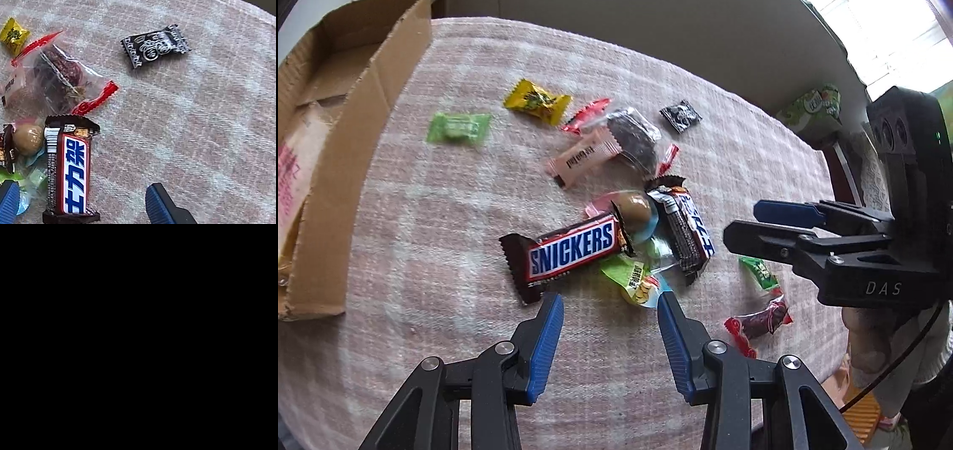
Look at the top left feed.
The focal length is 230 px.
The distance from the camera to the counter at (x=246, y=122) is 0.16 m.
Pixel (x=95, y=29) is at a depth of 0.19 m.
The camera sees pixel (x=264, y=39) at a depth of 0.18 m.
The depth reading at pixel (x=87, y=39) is 0.19 m.
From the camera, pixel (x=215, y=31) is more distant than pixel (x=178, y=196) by 0.03 m.
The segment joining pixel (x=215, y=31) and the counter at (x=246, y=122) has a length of 0.08 m.
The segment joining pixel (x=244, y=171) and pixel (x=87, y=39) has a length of 0.17 m.
